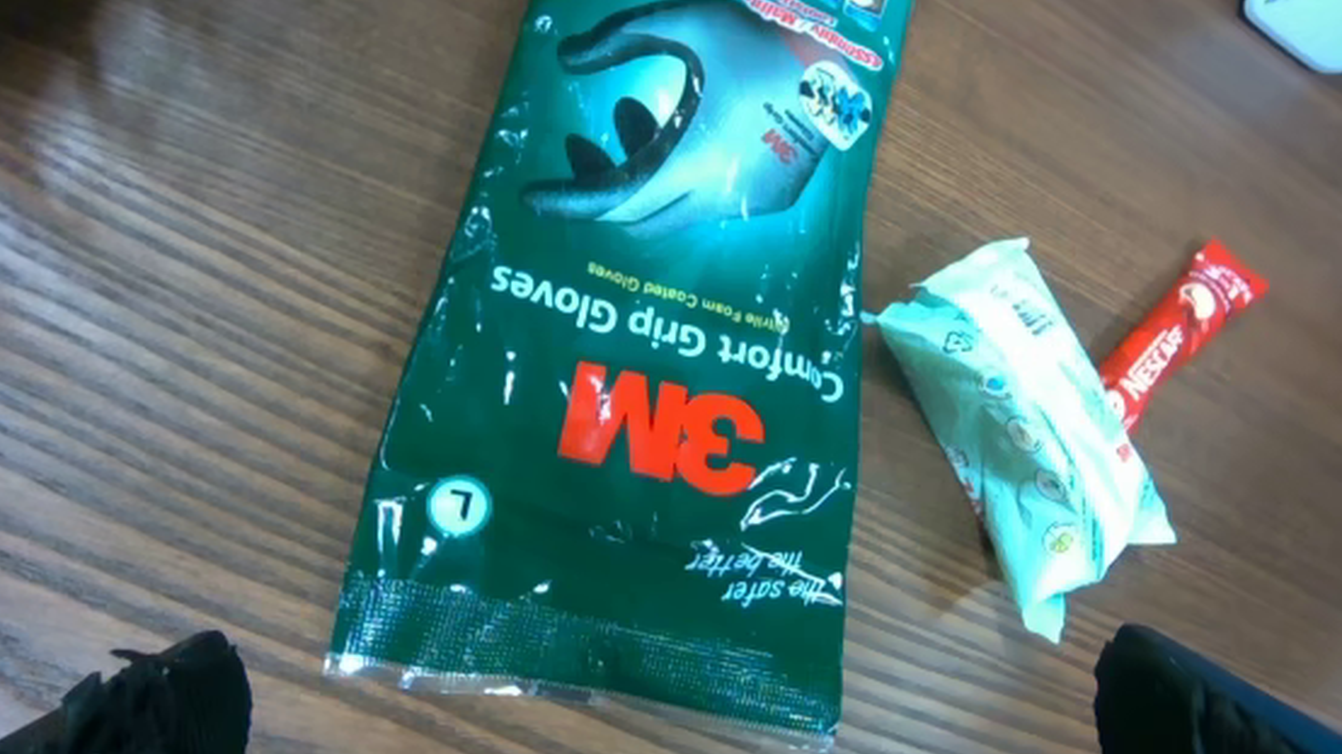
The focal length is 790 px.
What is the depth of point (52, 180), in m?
0.196
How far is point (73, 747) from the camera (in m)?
0.068
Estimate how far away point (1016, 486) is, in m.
0.253
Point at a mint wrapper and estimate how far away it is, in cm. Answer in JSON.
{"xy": [1028, 432], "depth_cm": 24.4}
